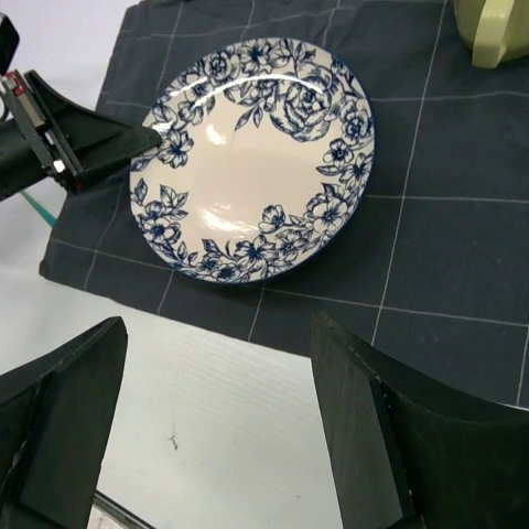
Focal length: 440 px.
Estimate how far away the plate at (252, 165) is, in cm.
36.2
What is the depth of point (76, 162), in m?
0.366
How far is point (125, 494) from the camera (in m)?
0.389
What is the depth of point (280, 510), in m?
0.329
